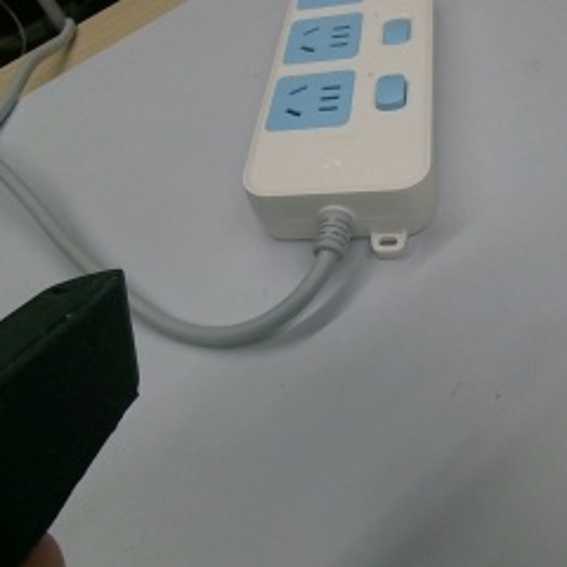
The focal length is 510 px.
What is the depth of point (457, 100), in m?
0.234
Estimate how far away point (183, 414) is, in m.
0.177
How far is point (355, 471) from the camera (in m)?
0.156
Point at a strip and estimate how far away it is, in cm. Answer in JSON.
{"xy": [341, 131], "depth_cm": 19.6}
